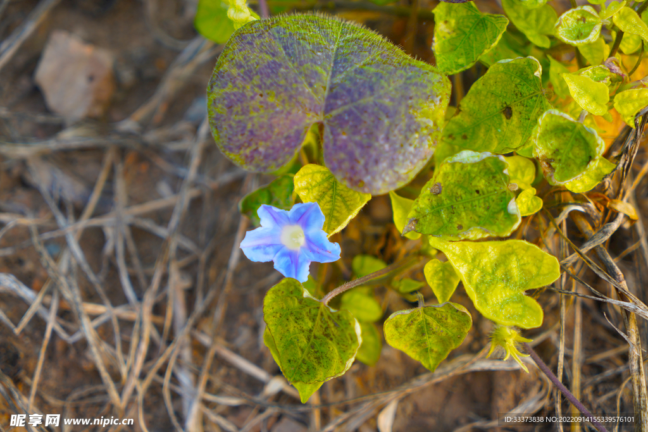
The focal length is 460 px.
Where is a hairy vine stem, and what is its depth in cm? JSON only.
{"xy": [369, 277], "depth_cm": 15.9}
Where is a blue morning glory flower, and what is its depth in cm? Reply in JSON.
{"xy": [291, 239], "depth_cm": 15.8}
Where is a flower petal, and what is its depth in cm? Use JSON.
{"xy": [262, 243], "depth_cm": 15.0}
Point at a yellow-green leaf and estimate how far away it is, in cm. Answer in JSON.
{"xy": [502, 277], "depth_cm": 14.8}
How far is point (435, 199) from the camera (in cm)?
14.7
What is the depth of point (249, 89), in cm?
14.8
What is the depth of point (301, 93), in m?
0.146
